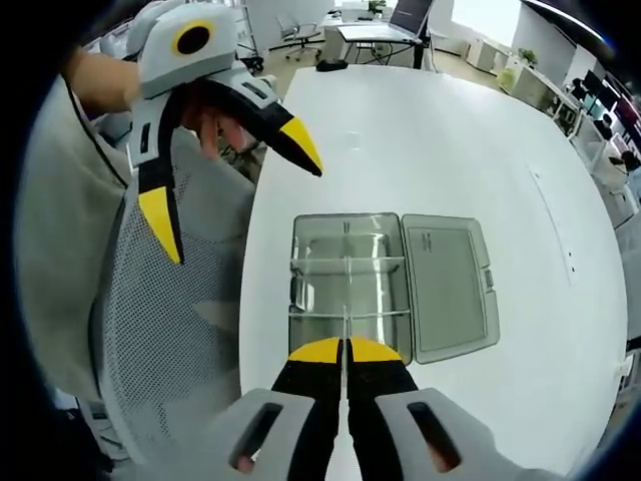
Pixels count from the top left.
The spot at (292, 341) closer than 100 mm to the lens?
No

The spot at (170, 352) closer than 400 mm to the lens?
Yes

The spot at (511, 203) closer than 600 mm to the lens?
Yes

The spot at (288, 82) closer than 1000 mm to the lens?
No

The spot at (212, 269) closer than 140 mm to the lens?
No

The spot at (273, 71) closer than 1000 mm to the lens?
No

